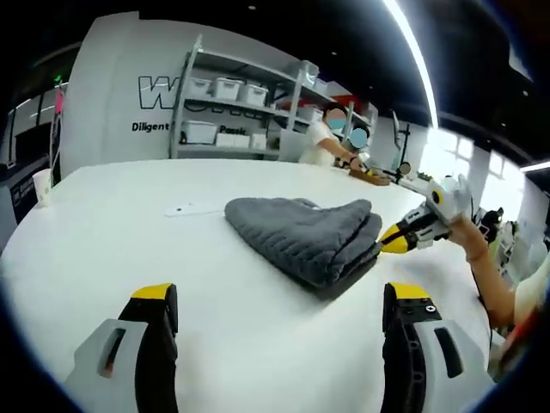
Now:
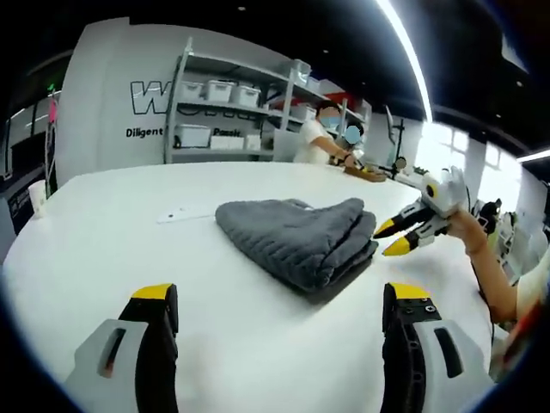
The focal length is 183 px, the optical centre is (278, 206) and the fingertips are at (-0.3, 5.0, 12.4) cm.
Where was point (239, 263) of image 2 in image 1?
[249, 259]
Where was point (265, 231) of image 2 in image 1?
[277, 228]
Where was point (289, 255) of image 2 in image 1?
[300, 251]
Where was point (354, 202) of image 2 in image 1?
[362, 204]
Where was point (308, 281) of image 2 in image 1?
[319, 277]
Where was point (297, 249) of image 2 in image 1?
[308, 245]
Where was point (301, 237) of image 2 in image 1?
[312, 234]
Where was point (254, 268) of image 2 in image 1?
[265, 264]
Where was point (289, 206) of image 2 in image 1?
[297, 205]
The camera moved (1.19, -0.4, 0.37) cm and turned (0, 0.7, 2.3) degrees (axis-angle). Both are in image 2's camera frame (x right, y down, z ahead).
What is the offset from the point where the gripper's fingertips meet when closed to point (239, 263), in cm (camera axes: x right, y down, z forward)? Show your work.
Match in image 1: (249, 259)
Lens distortion: small
With the camera's turn undone = (249, 259) rotated by (0, -0.7, -2.3) degrees = (249, 260)
Disparity in x = 249 - 239 = 10 px
Pixels from centre = 249 - 278 = -29 px
Depth = (focal length * move right - pixels from centre * move ahead) / disparity = (183 * 1.19 - (-29) * 0.37) / 10 = (217.77 - (-10.73)) / 10 = 228.5 / 10 = 22.9 cm
Right of the camera: about -5.2 cm
Down from the camera: about 7.6 cm
Offset = (right, down, depth) - fingertips = (-5.2, 7.6, 22.9) - (-0.3, 5.0, 12.4) = (-4.9, 2.6, 10.5) cm
Between the fingers? no
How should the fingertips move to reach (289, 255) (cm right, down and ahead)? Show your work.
Match in image 1: (300, 251)
Lens distortion: small
With the camera's turn undone = (300, 251) rotated by (0, -0.7, -2.3) degrees = (300, 250)
Disparity in x = 300 - 289 = 11 px
Pixels from centre = 300 - 278 = 22 px
Depth = (focal length * move right - pixels from centre * move ahead) / disparity = (183 * 1.19 - 22 * 0.37) / 11 = (217.77 - 8.14) / 11 = 209.63 / 11 = 19.1 cm
Right of the camera = (x - centre x) * depth / focal length = (289 - 278) * 19.1 / 183 = 1.1 cm
Down from the camera = (y - centre y) * depth / focal length = (255 - 206) * 19.1 / 183 = 5.1 cm
Offset = (right, down, depth) - fingertips = (1.1, 5.1, 19.1) - (-0.3, 5.0, 12.4) = (1.4, 0.1, 6.7) cm
Between the fingers? no
